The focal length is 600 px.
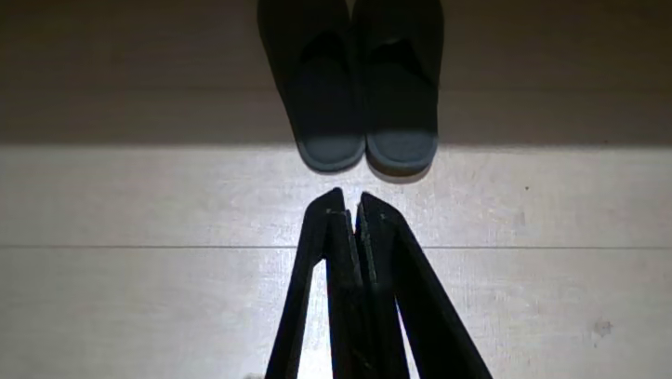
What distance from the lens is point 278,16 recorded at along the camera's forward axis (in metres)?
0.730

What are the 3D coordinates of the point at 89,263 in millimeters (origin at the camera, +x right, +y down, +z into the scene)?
(-270, 80, 641)

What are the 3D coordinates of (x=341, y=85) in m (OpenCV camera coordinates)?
(0.006, -0.120, 0.707)

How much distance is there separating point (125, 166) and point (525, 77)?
1.595 ft

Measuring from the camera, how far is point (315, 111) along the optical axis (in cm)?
70.0

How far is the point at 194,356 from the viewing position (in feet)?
2.018

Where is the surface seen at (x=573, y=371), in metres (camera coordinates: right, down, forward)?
(0.252, 0.192, 0.635)

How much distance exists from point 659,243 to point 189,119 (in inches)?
21.82

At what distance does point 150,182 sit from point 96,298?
0.466 feet

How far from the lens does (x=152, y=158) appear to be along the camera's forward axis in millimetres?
686

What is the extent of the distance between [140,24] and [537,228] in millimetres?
529

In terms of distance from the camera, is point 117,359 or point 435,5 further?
point 435,5

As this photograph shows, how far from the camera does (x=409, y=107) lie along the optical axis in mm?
700

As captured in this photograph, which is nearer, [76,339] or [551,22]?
[76,339]

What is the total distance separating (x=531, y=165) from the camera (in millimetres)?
710

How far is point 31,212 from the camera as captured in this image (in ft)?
2.150

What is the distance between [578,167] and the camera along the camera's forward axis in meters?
0.712

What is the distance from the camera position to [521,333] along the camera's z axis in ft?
2.116

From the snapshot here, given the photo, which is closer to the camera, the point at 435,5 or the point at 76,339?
the point at 76,339

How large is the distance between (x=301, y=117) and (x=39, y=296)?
0.350 metres

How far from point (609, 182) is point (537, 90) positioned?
13.6 cm
